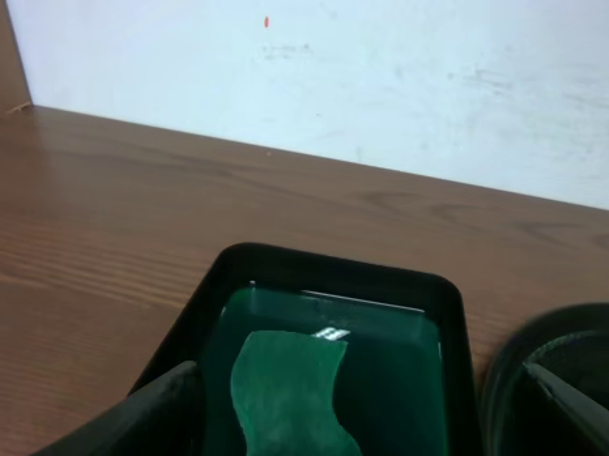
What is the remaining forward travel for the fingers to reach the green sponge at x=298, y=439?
8.3 centimeters
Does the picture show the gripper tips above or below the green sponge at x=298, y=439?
above
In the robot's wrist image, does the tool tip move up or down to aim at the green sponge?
down
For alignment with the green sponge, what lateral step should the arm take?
left by 3.3 centimeters
